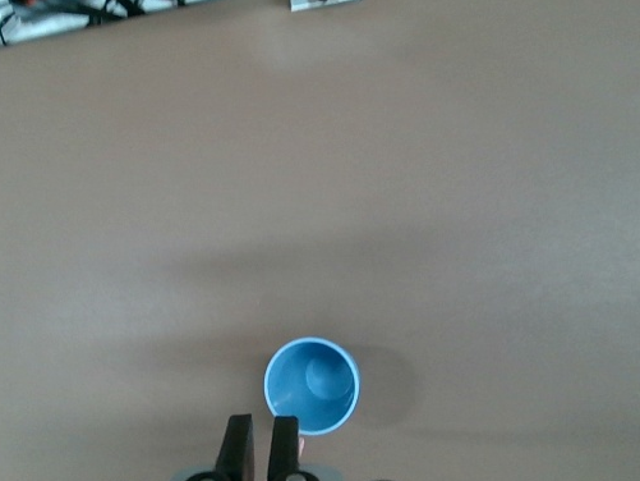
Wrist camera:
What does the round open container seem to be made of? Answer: Probably plastic
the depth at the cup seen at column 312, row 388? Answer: Approx. 19.5 inches
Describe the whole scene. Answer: A blue cup sits on a plain, greyish-tan surface, with its open top facing the camera. Two dark gripper fingers reach in from the bottom edge beside it. Some dark cables and a bit of a pale object show along the top edge, and the rest of the surface is empty.
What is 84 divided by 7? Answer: 84 divided by 7 is 12.
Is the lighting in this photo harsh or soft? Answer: Soft and fairly dim
